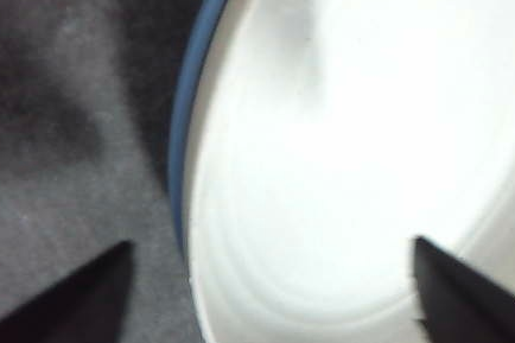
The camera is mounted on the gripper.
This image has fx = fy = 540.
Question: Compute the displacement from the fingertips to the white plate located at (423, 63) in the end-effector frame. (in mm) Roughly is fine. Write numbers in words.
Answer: Forty-eight millimetres right, then twenty-seven millimetres up, then seventy-one millimetres forward

